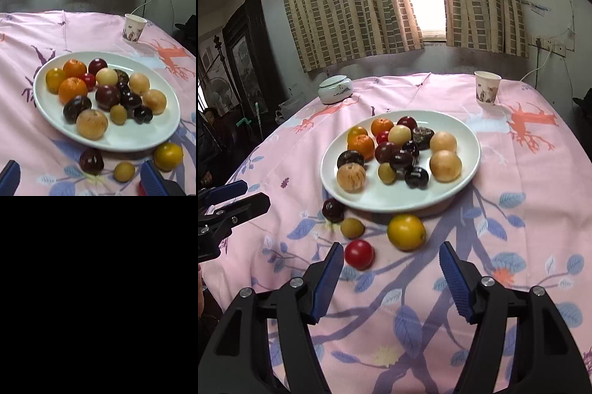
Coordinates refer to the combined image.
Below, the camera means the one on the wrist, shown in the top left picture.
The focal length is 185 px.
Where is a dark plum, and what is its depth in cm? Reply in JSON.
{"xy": [92, 160], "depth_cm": 21.5}
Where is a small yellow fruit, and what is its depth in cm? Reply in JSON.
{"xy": [124, 171], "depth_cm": 21.0}
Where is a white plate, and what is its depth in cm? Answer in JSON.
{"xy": [139, 138], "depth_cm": 26.5}
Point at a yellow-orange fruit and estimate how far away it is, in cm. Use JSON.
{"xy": [168, 156], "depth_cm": 21.8}
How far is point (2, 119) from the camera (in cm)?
27.2
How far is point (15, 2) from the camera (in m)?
0.98
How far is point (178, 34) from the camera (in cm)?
125.7
